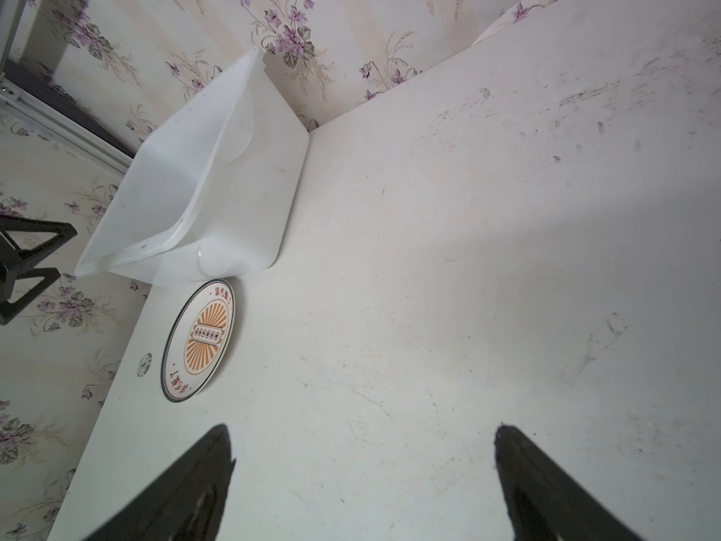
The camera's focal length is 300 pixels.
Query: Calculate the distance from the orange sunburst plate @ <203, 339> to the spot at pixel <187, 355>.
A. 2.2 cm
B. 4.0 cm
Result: B.
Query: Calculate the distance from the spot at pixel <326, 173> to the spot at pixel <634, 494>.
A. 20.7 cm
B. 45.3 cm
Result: B.
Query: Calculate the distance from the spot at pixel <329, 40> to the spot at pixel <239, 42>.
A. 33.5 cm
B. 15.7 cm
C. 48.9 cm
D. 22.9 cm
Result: B.
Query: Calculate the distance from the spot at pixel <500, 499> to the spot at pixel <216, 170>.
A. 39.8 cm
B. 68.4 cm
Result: A.
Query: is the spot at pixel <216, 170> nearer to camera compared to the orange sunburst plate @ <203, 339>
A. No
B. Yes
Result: B.
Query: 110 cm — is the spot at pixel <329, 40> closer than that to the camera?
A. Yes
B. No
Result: A.
